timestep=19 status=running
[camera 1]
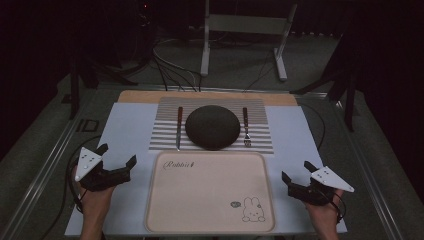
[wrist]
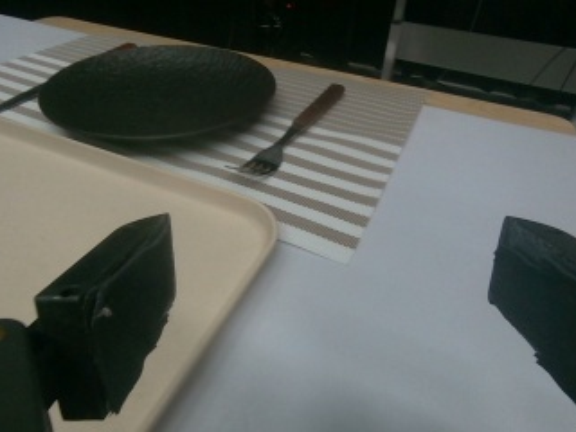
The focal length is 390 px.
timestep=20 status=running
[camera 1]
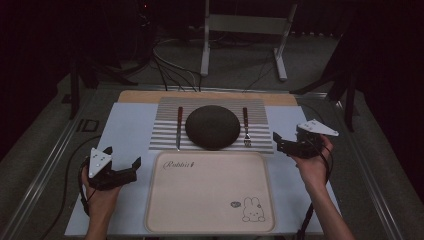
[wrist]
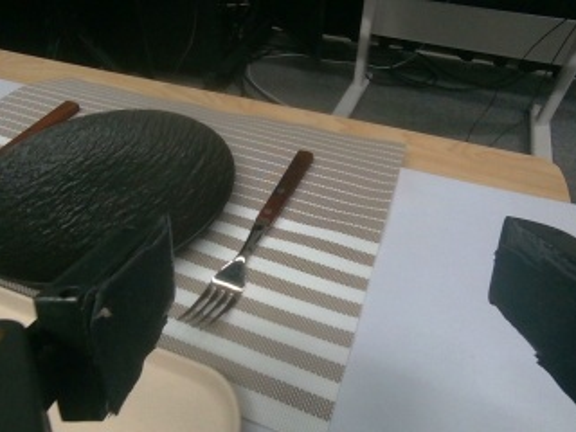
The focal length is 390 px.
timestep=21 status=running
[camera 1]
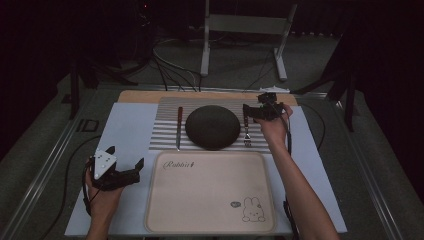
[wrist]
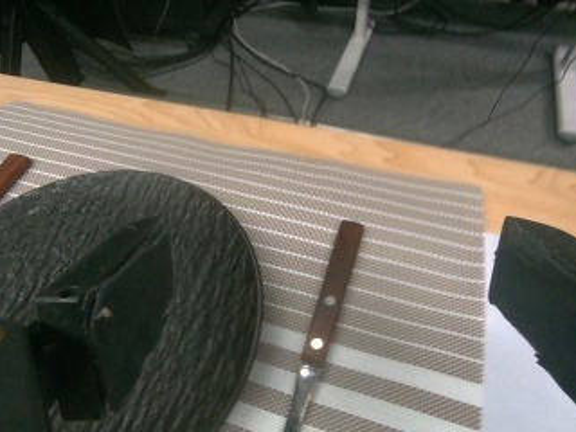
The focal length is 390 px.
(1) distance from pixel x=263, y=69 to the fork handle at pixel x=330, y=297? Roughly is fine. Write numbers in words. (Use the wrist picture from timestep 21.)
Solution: one hundred thirty-six centimetres
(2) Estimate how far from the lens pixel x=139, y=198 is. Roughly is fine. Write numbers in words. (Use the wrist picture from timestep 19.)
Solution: twenty-six centimetres
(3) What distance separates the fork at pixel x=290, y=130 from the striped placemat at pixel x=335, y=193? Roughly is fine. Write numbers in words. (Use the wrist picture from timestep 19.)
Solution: nine centimetres
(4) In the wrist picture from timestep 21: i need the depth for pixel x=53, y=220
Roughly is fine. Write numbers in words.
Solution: twenty-six centimetres
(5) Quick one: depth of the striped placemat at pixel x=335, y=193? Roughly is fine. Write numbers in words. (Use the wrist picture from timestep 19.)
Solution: twenty-eight centimetres
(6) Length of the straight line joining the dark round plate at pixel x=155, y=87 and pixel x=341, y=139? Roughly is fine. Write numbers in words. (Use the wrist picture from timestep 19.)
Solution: nineteen centimetres
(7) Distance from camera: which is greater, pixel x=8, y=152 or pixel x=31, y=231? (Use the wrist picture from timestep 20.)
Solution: pixel x=8, y=152
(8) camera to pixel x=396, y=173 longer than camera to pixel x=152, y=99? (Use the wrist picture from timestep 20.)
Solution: no
